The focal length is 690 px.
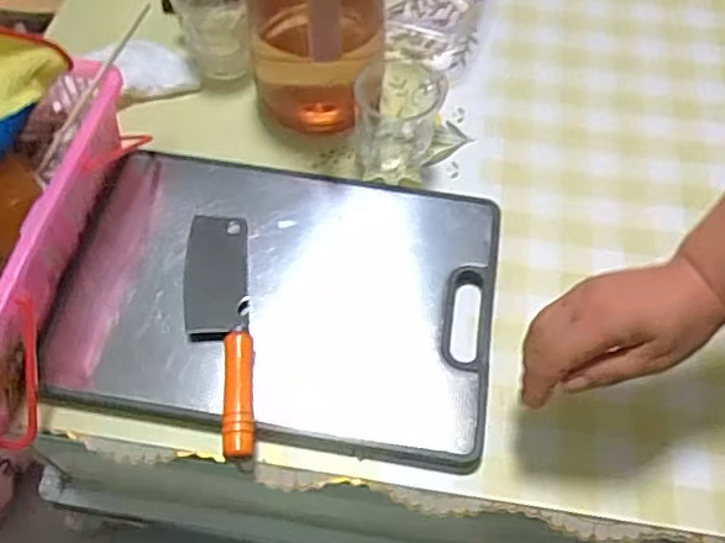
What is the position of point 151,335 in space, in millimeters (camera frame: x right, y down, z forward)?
(-169, 51, 554)

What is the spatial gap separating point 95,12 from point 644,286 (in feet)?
2.36

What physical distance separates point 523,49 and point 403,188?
0.812ft

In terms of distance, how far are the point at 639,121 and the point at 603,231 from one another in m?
0.15

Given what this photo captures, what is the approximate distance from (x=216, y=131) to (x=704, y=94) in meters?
0.51

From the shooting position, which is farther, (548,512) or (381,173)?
(381,173)

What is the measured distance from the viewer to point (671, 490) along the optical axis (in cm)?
51.3

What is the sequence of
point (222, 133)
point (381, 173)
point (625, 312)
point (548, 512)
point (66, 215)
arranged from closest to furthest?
point (625, 312) → point (548, 512) → point (66, 215) → point (381, 173) → point (222, 133)

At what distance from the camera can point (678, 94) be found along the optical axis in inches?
28.91

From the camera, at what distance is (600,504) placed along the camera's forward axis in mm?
507

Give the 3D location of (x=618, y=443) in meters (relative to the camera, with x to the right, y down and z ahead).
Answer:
(0.195, 0.131, 0.529)

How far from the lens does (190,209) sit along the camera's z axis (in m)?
0.62

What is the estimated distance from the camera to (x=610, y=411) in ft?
1.76

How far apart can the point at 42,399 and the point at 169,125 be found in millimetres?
310

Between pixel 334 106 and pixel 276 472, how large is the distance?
35.1 cm

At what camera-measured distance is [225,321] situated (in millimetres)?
548

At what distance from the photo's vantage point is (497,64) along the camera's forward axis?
74.4cm

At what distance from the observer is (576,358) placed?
1.414 ft

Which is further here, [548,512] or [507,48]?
[507,48]

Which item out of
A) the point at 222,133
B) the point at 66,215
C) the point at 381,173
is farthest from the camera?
the point at 222,133

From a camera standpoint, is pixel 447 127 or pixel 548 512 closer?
pixel 548 512

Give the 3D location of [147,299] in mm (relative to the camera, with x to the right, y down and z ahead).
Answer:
(-177, 23, 573)

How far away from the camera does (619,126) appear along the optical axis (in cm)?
71.4
